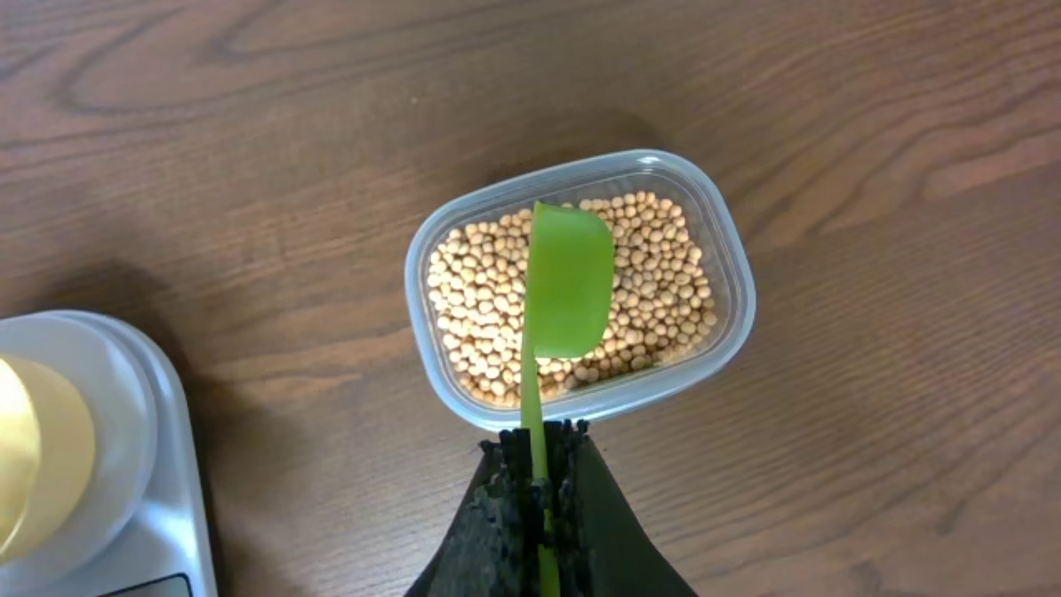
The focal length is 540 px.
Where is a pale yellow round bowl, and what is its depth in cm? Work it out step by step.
Position in the image: (45, 420)
Endpoints: (48, 368), (48, 538)
Size in the image = 538 - 368 = 170 px
Actual size ≈ 8.1 cm
Distance = focal length * actual size / size in the image = 540 * 8.1 / 170 = 25.7 cm
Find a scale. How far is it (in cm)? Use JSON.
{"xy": [126, 549], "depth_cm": 28.4}
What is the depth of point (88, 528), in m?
0.274
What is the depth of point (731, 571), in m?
0.297
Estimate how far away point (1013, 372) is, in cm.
31.3
